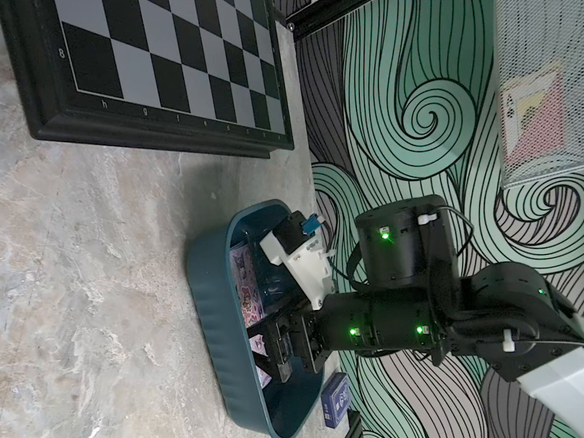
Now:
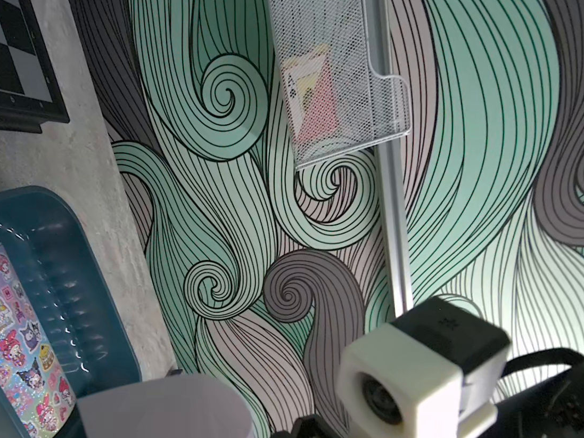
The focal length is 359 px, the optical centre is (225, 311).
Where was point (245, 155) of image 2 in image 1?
[441, 174]
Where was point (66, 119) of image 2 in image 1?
[292, 147]
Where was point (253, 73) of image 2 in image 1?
[462, 96]
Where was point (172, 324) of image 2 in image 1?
hidden
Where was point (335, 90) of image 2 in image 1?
[565, 107]
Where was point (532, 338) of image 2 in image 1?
out of view
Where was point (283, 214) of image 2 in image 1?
[477, 234]
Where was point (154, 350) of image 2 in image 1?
hidden
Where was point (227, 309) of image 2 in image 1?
hidden
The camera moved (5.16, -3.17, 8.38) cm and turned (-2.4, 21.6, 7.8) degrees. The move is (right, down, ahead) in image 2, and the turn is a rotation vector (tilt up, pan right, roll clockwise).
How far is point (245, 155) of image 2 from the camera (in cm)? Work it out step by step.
Match in image 1: (441, 174)
Lens distortion: small, but non-square pixels can throw off triangulation
Estimated depth: about 59.9 cm
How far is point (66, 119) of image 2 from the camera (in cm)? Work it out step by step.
Match in image 1: (292, 147)
Lens distortion: small, but non-square pixels can throw off triangulation
Estimated depth: about 40.1 cm
